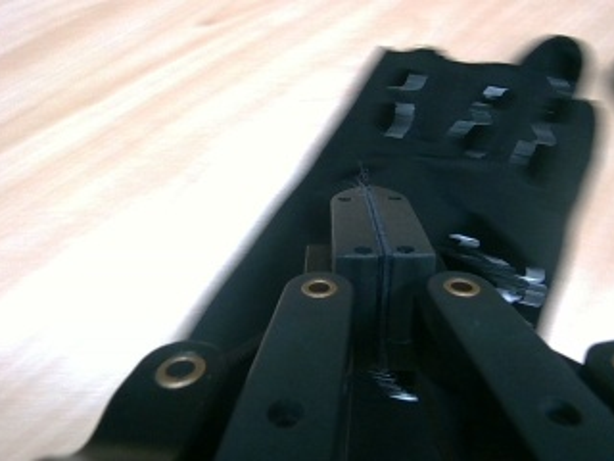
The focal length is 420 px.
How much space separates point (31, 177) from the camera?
167mm

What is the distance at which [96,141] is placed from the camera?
0.17 meters

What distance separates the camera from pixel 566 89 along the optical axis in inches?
6.86

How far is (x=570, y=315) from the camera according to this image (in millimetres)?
139

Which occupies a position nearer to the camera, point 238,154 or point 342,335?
point 342,335

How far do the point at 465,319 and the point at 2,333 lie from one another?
14.9 cm

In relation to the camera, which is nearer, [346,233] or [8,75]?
[346,233]

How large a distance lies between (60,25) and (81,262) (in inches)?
4.68

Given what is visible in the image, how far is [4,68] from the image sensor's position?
0.19 meters

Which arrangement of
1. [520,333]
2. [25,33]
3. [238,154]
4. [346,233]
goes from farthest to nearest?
[25,33]
[238,154]
[346,233]
[520,333]

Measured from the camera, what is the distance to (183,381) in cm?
6.0

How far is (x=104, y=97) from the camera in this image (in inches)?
7.16

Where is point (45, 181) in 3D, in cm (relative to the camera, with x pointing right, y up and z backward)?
(-10.0, 1.9, -16.6)

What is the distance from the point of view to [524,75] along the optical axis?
0.18m

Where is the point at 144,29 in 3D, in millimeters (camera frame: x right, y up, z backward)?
(-74, 92, -197)

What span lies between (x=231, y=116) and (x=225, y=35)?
1.82 inches

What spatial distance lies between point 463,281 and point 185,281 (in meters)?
0.10

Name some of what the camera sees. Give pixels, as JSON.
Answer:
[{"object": "black glove", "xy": [469, 152]}]
